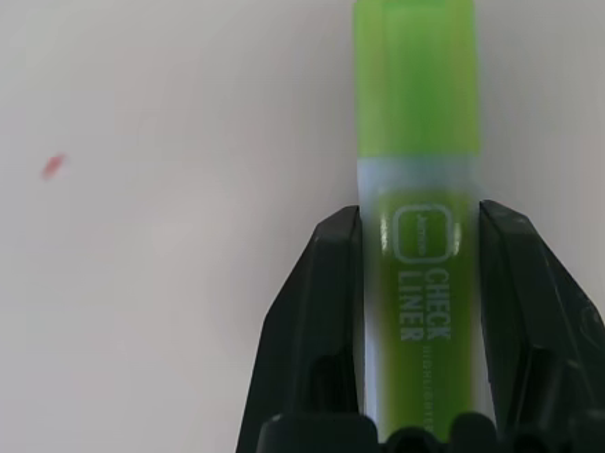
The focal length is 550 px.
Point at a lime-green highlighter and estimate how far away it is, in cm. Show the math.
Location: (414, 36)
Edge pixels: (361, 217), (475, 213)
Size in the image = √((475 − 361)² + (217 − 213)²) = 114 px
Real size ≈ 2.3 cm
Depth = focal length × real size ÷ size in the image = 550 × 2.3 ÷ 114 = 11.1 cm
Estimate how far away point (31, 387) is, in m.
0.154
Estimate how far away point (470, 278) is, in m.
0.108
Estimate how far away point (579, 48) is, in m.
0.136
